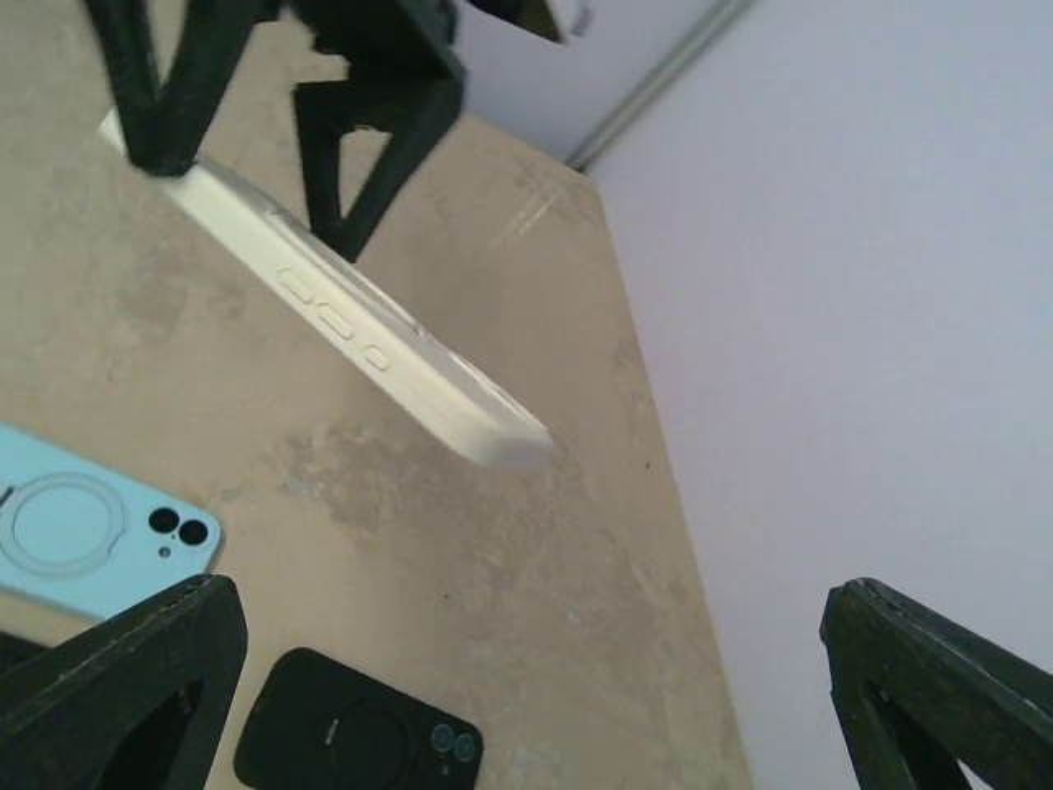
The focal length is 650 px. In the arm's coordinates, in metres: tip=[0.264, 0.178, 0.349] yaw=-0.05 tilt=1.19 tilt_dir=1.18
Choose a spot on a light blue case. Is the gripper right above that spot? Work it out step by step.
Light blue case: pixel (92, 542)
Going straight down, the gripper lands at: (91, 769)
Offset right in the image ≈ -0.037 m
Offset up in the image ≈ 0.104 m
Image right, in the arm's axes = (cos(yaw), sin(yaw)) = (cos(-0.05), sin(-0.05)) = (0.999, -0.050)
Image up, in the arm's axes = (-sin(yaw), cos(yaw)) = (0.050, 0.999)
Move = offset right × image right + offset up × image up = -0.037 × (0.999, -0.050) + 0.104 × (0.050, 0.999) = (-0.032, 0.106) m
Target = tip + move = (0.264, 0.178) + (-0.032, 0.106) = (0.232, 0.284) m
Distance to move = √((-0.032)² + 0.106²) = 0.111 m
Lined up (within 0.02 m)? 0.111 ≥ 0.02, so no
